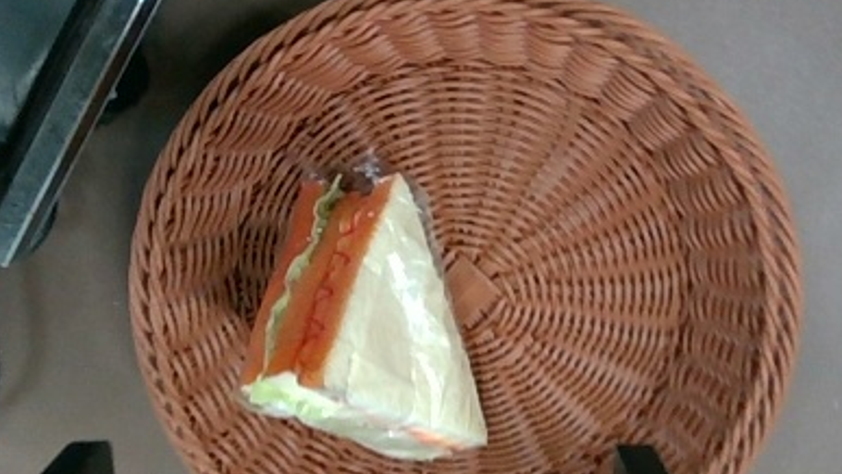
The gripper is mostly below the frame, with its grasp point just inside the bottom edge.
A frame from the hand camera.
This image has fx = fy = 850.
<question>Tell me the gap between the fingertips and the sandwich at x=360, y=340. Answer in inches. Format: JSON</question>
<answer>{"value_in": 6.0}</answer>
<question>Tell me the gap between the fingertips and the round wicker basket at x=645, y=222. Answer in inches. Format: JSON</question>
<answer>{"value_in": 10.2}</answer>
